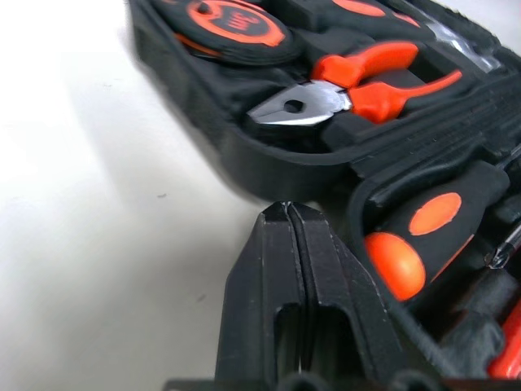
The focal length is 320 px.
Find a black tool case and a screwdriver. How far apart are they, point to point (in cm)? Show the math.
Black tool case: at (245, 155), depth ≈ 10.1 cm
Screwdriver: at (423, 236), depth ≈ 9.9 cm
Offset across the image ≈ 6.1 cm
Depth offset = 10.1 - 9.9 = 0.2 cm
Straight-line distance = sqrt(offset across the image^2 + depth offset^2) = sqrt(6.1^2 + 0.2^2) = 6.1 cm
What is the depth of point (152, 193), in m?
0.11
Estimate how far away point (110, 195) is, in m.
0.11
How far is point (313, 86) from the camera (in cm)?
13.3
